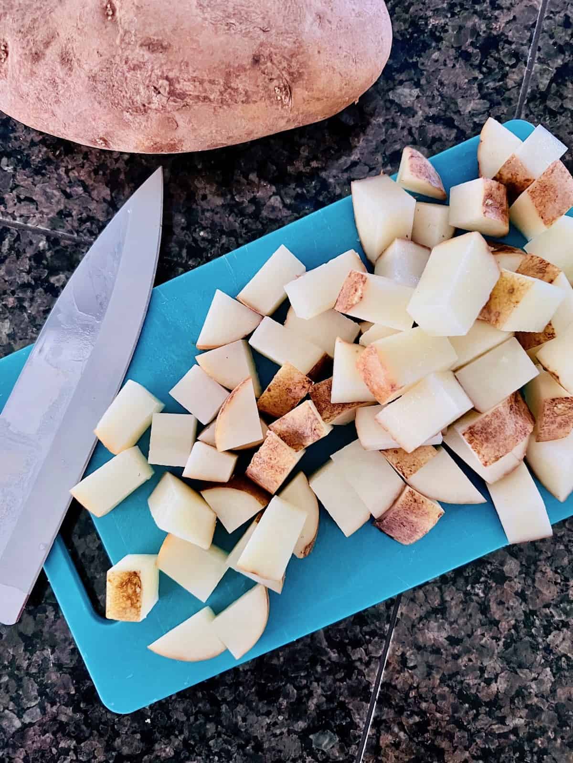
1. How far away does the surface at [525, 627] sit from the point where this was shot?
Roughly 12.7 inches.
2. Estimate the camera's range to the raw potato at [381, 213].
Roughly 11.6 inches.
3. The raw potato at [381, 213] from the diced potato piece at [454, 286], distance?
Roughly 1.9 inches.
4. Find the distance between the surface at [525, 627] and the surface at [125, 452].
Roughly 7.7 inches.
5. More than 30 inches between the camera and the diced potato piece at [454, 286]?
No.
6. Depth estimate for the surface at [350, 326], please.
Roughly 11.9 inches.
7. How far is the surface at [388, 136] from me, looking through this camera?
Roughly 13.0 inches.
